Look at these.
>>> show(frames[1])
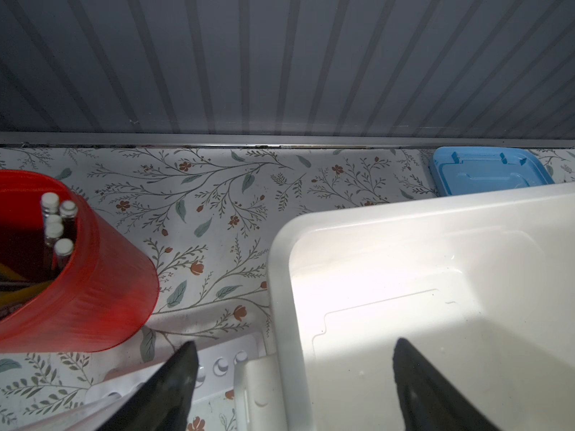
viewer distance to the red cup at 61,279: 14 cm.
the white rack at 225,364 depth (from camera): 22 cm.
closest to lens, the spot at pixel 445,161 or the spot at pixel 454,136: The spot at pixel 445,161.
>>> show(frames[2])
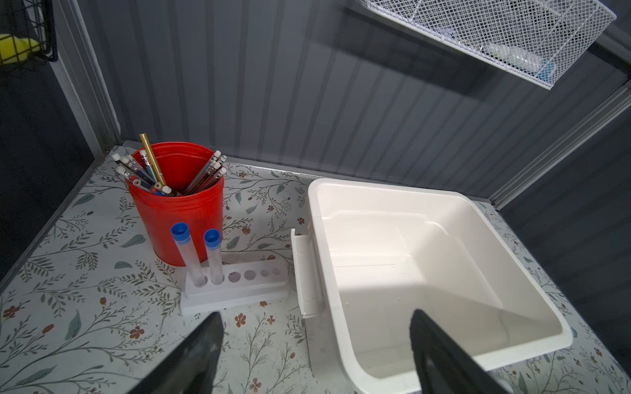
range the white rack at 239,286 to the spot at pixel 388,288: 29 cm.
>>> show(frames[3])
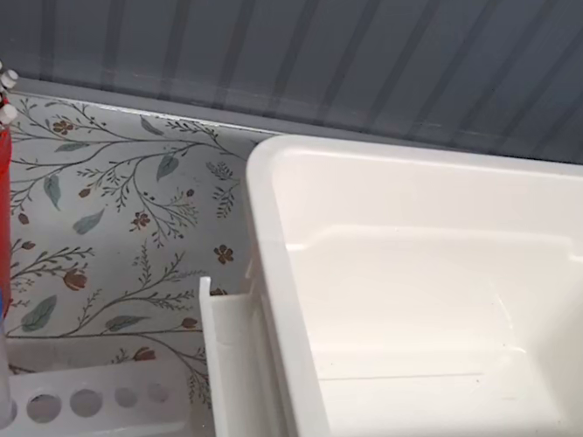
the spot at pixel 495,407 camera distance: 47 cm.
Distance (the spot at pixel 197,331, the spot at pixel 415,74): 35 cm.
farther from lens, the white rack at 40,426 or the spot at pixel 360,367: The spot at pixel 360,367.
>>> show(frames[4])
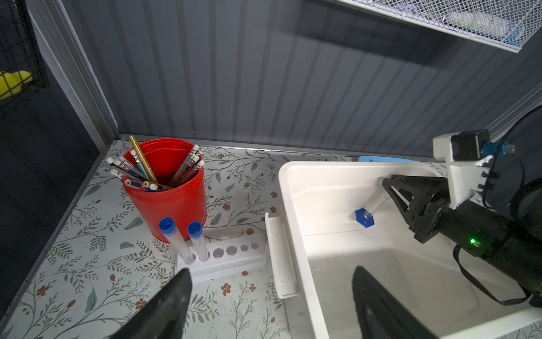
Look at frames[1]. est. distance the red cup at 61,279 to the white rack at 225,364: 14 cm.
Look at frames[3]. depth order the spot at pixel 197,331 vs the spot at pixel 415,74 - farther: The spot at pixel 415,74.
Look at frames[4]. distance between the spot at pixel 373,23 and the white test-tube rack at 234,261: 52 cm.
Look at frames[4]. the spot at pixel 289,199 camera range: 25 cm.
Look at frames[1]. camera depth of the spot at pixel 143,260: 26 cm.
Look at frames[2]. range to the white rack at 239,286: 31 cm.
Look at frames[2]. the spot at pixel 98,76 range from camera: 41 cm.
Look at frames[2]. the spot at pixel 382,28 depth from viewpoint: 42 cm.
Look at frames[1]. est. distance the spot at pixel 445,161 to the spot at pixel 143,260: 50 cm.
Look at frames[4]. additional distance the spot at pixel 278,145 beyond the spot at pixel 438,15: 32 cm.
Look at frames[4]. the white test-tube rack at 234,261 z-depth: 31 cm.
